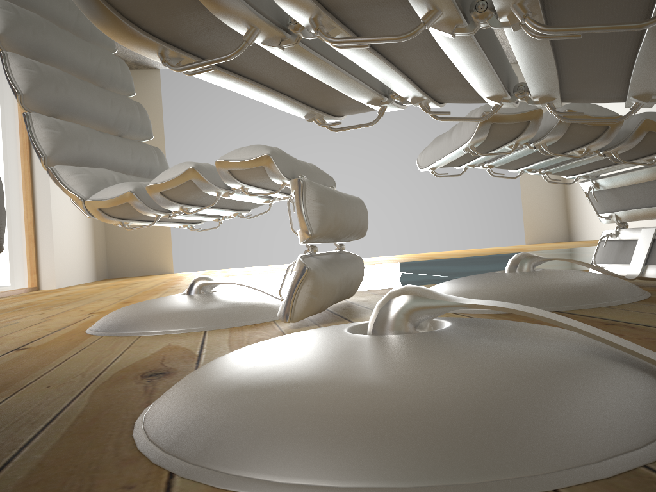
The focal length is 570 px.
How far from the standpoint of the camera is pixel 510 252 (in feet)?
16.4

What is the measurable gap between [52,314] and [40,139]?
920 mm

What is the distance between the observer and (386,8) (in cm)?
44

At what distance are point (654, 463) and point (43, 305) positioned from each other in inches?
102

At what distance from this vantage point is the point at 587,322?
37.3 inches

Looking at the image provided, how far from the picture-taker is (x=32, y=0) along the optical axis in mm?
1503

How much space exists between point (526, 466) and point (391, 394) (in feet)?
0.34

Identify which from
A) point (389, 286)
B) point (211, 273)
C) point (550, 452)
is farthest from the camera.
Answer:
point (211, 273)

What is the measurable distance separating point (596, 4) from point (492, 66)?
0.18 m

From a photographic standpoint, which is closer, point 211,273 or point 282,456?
point 282,456

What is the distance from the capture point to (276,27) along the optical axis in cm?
49

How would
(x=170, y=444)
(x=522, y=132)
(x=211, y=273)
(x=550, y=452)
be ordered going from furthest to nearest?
(x=211, y=273), (x=522, y=132), (x=170, y=444), (x=550, y=452)

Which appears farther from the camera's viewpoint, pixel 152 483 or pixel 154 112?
pixel 154 112

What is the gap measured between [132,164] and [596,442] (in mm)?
1441

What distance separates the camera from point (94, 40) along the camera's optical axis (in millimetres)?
1768

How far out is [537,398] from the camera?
41 cm

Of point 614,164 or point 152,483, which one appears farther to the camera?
point 614,164

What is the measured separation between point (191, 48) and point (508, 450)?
432 mm

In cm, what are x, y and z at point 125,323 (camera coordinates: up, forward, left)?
(-21, 127, 45)

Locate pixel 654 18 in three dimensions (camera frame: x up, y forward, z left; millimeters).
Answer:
(133, 357, -205)

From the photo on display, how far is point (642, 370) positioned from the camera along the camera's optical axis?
49 cm

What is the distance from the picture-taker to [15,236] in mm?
4115

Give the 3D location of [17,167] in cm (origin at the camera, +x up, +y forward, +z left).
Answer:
(46, 427, 233)
